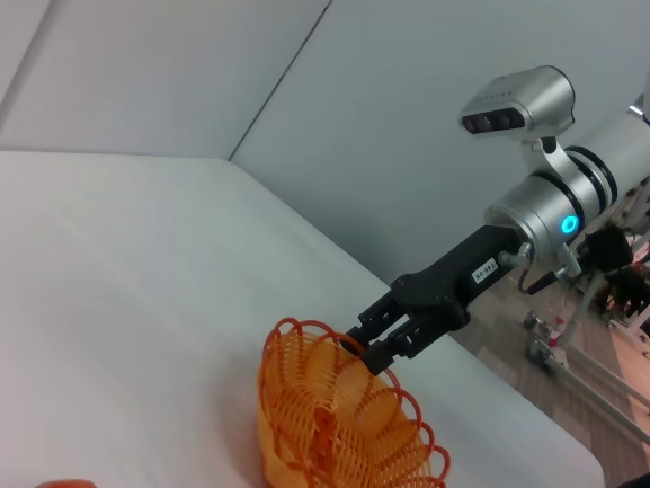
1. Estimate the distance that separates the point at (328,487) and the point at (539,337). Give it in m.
3.448 m.
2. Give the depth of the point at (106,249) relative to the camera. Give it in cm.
50.3 cm.
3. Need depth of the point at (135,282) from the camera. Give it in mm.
489 mm.
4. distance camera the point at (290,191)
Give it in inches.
34.5 in.
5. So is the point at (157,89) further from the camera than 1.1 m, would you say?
Nope.
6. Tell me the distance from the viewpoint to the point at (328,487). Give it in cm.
37.5 cm.
